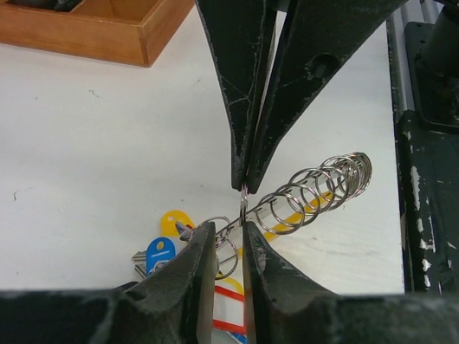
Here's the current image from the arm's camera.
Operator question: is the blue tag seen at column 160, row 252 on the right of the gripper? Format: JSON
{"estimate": false}
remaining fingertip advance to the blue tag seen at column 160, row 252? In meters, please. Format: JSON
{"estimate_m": 0.03}
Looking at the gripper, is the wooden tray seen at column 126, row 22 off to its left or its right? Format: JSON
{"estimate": "left"}
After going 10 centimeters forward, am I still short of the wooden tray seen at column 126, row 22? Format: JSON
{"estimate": true}
